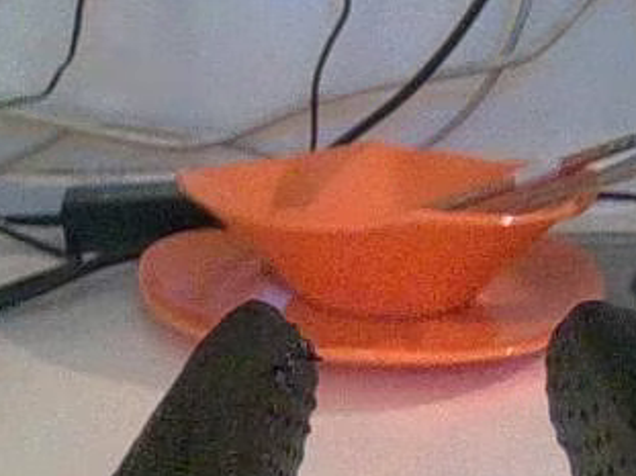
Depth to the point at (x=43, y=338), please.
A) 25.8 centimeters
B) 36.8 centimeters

B

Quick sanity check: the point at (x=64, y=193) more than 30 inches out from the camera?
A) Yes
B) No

B

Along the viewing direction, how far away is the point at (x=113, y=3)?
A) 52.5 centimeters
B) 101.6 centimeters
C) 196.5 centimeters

A

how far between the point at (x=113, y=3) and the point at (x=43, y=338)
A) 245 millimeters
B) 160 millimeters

A

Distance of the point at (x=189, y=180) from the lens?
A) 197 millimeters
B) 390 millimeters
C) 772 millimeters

B

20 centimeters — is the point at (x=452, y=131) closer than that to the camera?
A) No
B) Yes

A

